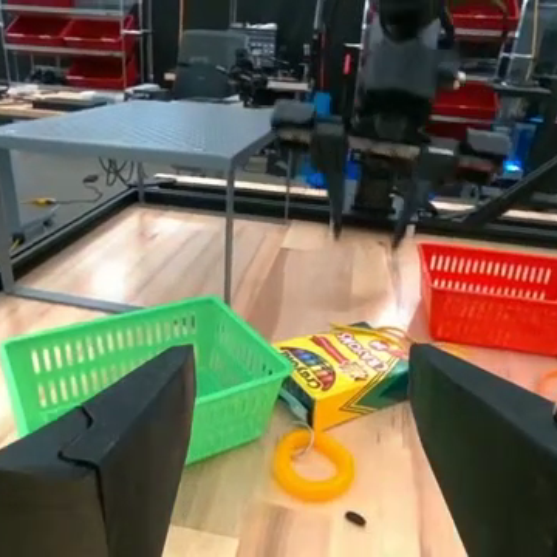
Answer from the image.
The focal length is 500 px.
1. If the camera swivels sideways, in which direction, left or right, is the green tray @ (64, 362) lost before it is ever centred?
Right
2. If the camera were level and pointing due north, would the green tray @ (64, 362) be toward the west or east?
West
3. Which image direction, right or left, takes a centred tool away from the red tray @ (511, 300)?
Left
